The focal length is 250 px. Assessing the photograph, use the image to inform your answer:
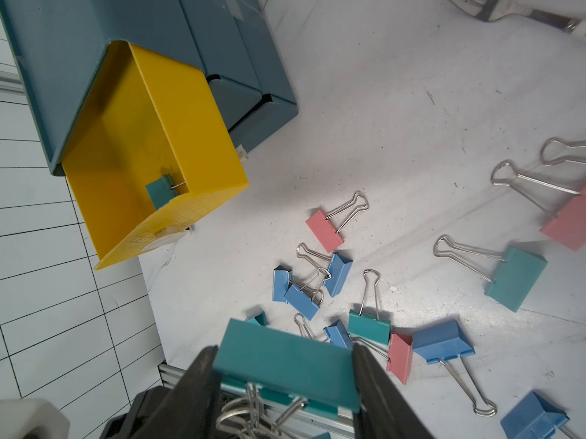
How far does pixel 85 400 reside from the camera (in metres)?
0.544

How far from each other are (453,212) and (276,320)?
0.977ft

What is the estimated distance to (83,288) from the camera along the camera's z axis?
57.8 cm

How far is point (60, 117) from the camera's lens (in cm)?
21.3

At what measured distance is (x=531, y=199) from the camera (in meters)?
0.223

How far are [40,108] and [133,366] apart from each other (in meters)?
0.637

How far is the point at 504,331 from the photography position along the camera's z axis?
249 mm

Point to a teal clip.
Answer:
(285,357)

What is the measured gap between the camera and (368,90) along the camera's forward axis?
0.917 ft

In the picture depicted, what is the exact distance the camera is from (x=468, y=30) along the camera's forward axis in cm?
22.7

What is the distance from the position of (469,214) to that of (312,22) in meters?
0.271

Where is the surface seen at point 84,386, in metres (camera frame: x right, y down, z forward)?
(-0.481, 0.359, 0.547)

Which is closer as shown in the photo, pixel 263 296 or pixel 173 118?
pixel 173 118

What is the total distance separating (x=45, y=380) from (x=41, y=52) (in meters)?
0.615

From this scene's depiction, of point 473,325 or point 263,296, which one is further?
point 263,296

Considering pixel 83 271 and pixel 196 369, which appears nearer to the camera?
pixel 196 369

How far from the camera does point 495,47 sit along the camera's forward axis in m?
0.220

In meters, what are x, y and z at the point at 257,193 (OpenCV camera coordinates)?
(-0.058, -0.039, 0.391)
